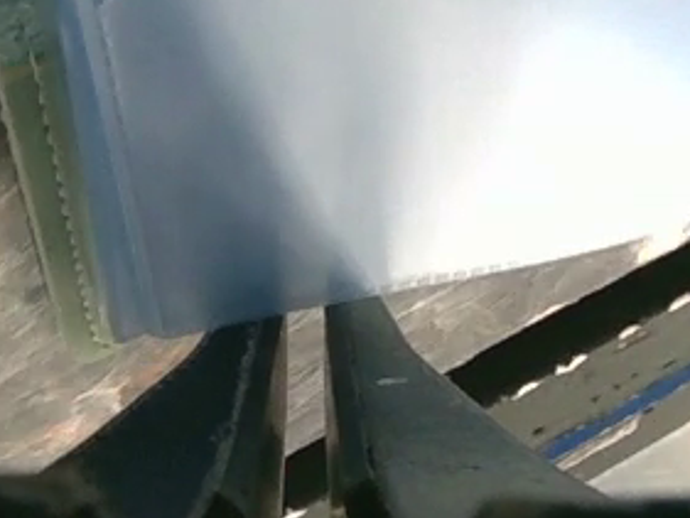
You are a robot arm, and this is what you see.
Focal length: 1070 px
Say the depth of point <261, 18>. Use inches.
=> 3.4 in
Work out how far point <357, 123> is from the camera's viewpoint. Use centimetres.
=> 10.0 cm
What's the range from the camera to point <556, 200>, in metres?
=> 0.120 m
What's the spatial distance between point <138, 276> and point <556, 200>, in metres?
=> 0.047 m
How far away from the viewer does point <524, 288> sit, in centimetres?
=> 20.7 cm
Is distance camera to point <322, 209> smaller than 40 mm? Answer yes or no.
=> no
